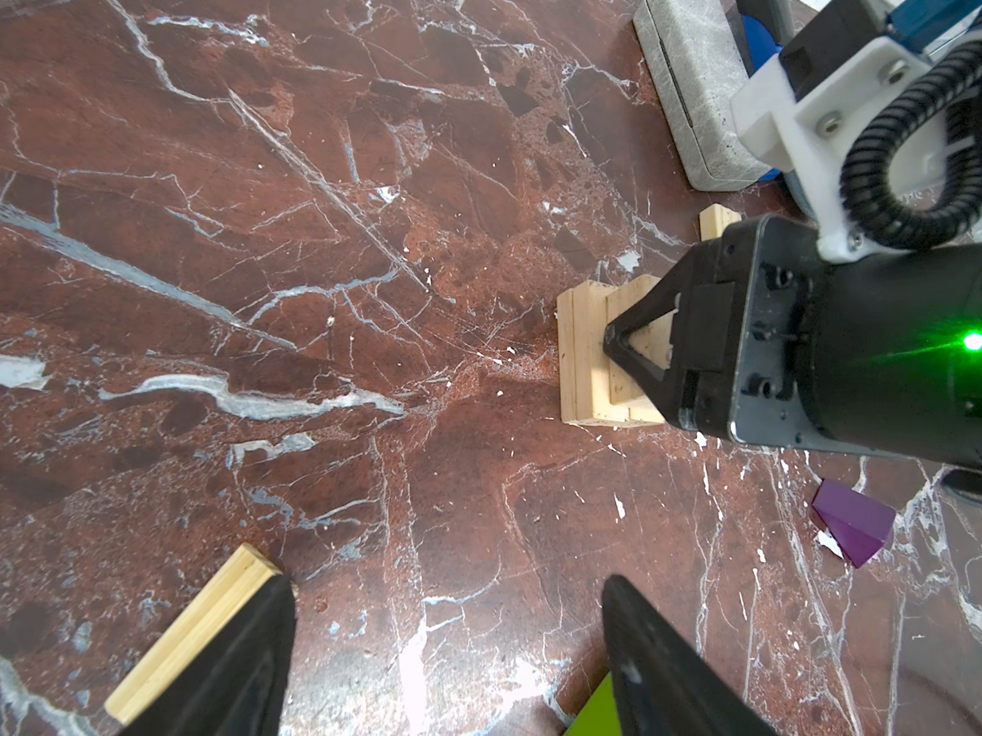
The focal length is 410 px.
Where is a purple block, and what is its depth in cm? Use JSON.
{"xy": [858, 519], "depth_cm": 29.3}
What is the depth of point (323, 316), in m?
0.209
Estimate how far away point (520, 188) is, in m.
0.273
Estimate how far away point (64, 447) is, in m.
0.162
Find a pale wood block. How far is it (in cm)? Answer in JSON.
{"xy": [248, 571], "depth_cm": 16.2}
